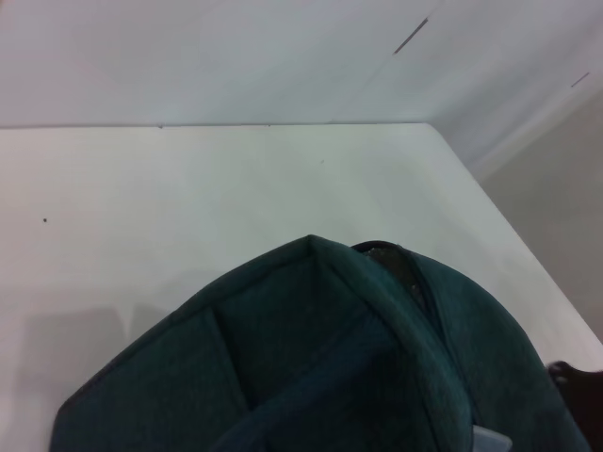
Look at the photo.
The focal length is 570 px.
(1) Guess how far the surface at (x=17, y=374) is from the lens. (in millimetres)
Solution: Its depth is about 276 millimetres.
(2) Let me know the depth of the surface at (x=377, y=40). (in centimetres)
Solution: The surface at (x=377, y=40) sits about 50 centimetres away.
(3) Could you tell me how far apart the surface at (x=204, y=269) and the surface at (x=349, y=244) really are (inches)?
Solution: Close to 7 inches.
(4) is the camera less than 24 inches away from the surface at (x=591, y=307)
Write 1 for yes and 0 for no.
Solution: 0
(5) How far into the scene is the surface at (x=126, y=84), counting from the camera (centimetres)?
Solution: 38 centimetres, roughly.
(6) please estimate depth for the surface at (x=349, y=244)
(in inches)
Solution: Somewhere near 20 inches.
